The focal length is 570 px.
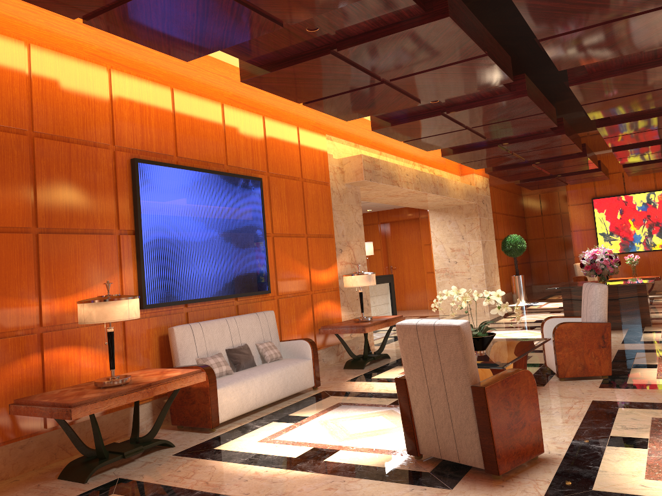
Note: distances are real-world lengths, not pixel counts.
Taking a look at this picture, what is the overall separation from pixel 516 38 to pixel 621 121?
2.85 metres

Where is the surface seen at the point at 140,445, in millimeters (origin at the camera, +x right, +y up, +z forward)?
(-1501, -1738, 4516)

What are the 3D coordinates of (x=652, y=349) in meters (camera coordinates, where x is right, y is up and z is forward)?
(4.08, -1.58, 7.26)

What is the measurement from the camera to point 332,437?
15.2 feet

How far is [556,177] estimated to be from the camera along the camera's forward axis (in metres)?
15.3

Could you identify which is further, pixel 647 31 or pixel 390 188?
pixel 390 188

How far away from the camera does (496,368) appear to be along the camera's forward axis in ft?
14.5

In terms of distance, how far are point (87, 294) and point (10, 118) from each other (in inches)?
61.8

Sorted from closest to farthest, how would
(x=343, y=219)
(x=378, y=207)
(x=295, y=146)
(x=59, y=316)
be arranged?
(x=59, y=316), (x=295, y=146), (x=343, y=219), (x=378, y=207)

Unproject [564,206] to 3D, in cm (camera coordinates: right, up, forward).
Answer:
(806, 65, 1982)

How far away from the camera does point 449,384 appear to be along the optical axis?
11.7 ft

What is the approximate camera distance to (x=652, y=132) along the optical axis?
10.1 m

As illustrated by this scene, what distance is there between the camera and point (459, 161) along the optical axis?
37.2 ft

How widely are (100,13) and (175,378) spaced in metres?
2.82

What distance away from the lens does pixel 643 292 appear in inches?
370

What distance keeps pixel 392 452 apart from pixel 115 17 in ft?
12.2

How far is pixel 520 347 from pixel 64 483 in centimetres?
390

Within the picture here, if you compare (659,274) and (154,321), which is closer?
(154,321)

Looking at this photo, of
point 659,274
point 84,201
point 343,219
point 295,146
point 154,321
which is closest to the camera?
point 84,201

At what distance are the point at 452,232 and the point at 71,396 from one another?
1178 centimetres

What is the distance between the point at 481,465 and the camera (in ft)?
11.5

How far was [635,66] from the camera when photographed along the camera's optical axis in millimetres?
6472
